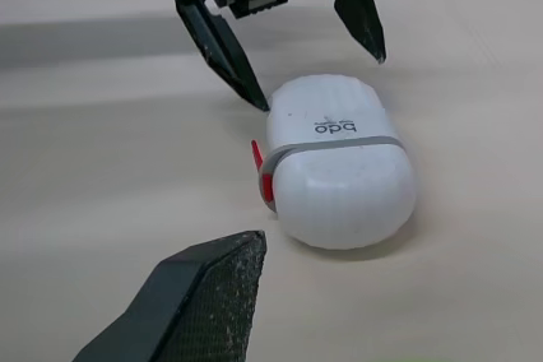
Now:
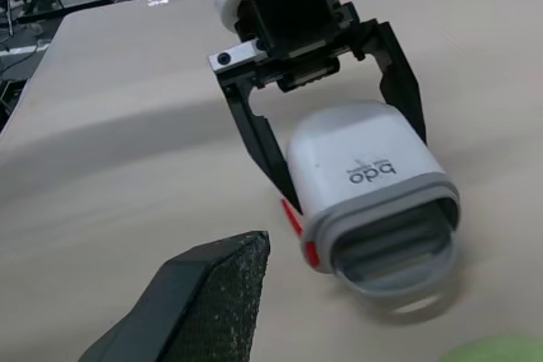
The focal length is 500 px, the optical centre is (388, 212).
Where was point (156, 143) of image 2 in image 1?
[134, 68]
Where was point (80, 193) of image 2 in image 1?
[42, 105]
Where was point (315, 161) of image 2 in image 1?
moved
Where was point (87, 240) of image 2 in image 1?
[36, 159]
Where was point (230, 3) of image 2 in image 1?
moved
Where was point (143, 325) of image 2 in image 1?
on the gripper
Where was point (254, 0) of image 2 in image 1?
moved
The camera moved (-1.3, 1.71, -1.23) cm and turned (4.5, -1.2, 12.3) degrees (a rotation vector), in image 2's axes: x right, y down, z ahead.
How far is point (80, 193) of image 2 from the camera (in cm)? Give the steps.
Match in image 1: (42, 105)
Lens distortion: too large to triangulate
Depth ≈ 32.8 cm
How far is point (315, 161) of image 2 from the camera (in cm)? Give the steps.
Match in image 1: it moved, so can't triangulate
Depth ≈ 22.3 cm
